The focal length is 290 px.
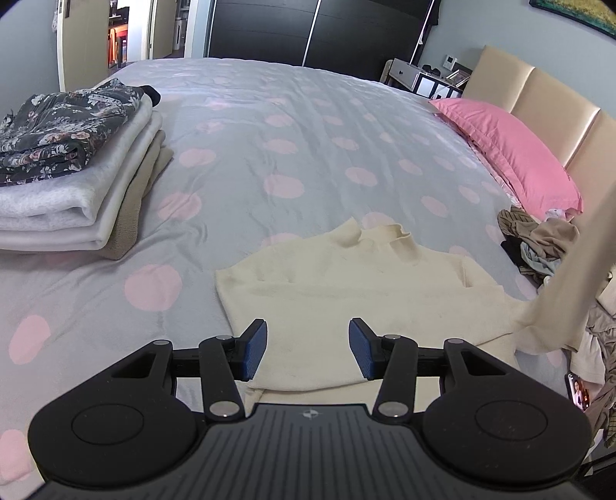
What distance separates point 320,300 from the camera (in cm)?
35.1

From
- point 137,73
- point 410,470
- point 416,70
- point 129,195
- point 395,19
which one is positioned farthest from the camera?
point 395,19

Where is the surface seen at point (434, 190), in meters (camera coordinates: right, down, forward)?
(0.297, -0.157, 0.633)

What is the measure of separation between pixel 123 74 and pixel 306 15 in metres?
1.586

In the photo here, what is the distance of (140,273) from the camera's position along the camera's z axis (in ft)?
1.009

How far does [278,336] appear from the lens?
1.000ft

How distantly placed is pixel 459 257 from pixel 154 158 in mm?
557

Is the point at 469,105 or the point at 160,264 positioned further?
the point at 469,105

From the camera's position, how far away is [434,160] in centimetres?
76.9

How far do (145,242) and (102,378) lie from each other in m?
0.321

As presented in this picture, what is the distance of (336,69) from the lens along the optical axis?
2058 millimetres

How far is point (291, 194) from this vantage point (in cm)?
47.9

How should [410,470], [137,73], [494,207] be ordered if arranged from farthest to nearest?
[137,73], [494,207], [410,470]

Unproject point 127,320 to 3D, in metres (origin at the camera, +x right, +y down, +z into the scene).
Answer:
(-0.204, 0.072, 0.266)

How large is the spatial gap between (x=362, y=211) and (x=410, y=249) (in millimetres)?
112

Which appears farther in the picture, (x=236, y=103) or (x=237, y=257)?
(x=236, y=103)

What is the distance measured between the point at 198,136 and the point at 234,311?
434mm

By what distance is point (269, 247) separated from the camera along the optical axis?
38.5 cm

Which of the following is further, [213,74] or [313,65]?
[313,65]

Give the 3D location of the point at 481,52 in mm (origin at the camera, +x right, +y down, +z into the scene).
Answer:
(1191, -1428, 1353)

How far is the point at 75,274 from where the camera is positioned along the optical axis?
0.274 m

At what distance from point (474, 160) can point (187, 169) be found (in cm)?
97.5

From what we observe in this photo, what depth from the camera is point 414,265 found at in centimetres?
43.4
